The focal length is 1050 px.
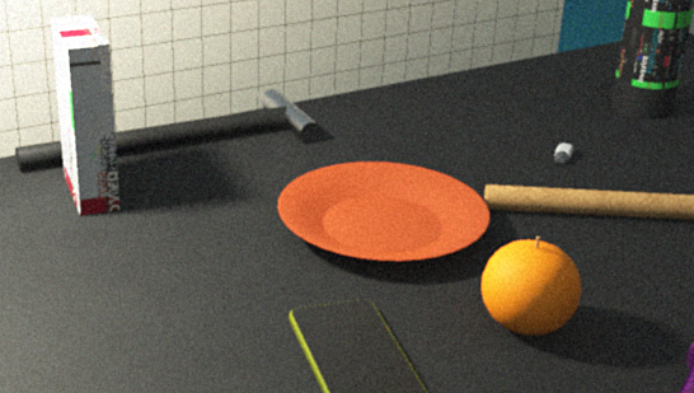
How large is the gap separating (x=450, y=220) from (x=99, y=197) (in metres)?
0.341

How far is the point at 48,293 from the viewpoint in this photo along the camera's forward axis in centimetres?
88.7

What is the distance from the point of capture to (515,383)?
2.641 feet

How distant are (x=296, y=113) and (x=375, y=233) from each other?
0.824 ft

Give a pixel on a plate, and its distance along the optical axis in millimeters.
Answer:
[383, 211], 1038 millimeters

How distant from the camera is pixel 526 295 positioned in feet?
2.699

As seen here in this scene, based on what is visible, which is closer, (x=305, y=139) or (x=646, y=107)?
(x=305, y=139)

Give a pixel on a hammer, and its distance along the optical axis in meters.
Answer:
[671, 206], 1.044 meters

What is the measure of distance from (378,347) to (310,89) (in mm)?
877

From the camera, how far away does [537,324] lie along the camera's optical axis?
83.2 centimetres

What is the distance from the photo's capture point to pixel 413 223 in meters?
1.020

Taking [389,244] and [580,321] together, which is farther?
[389,244]

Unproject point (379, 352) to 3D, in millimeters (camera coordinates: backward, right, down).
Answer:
(-818, 25, 122)

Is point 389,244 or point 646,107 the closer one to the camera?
point 389,244

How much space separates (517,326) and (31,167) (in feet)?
1.795

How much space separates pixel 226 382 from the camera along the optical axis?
0.789 metres

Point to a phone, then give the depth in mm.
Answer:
[360, 364], 803 mm

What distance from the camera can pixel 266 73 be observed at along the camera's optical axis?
1.591 m

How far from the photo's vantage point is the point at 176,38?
1485 mm

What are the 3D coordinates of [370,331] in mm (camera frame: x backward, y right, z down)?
(-844, 19, 108)
